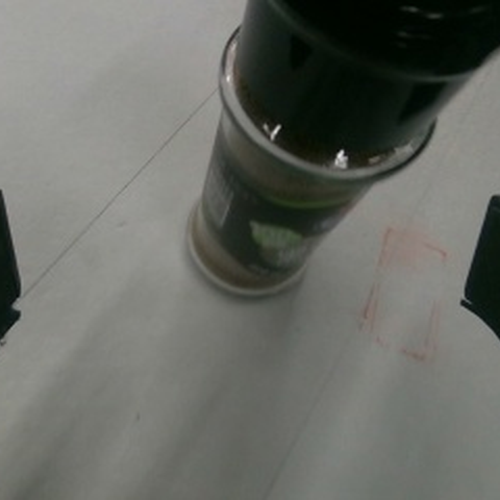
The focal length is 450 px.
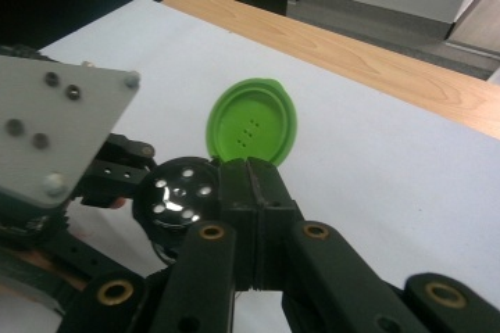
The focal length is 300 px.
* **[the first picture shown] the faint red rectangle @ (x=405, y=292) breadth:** 26 mm
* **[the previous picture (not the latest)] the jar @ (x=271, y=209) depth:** 99 mm
